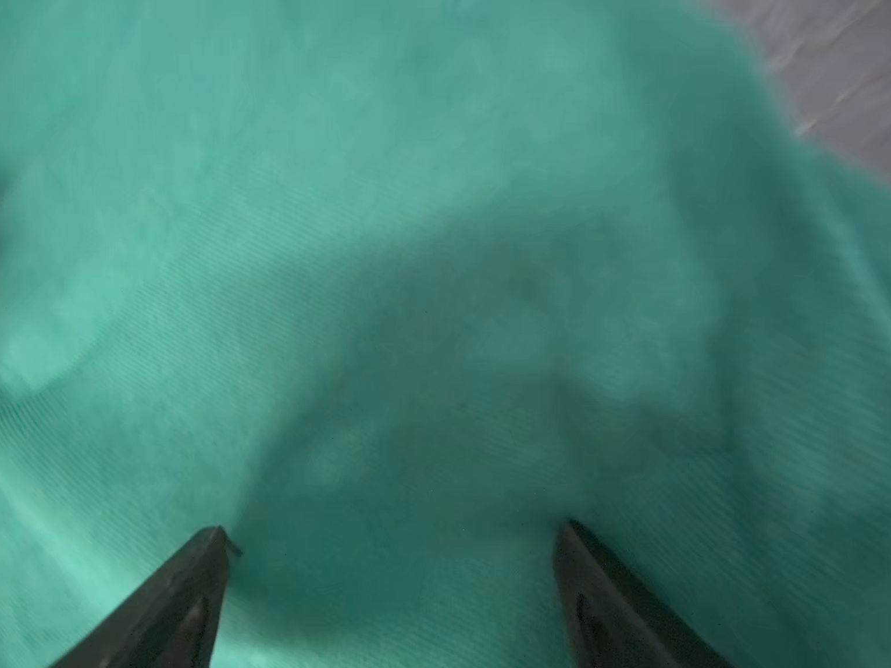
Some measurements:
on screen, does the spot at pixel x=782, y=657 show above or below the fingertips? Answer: Below.
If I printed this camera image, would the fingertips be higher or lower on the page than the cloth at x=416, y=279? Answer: Lower.
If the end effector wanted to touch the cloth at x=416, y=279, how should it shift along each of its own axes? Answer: Right by 0.006 m, up by 0.054 m and forward by 0.037 m.
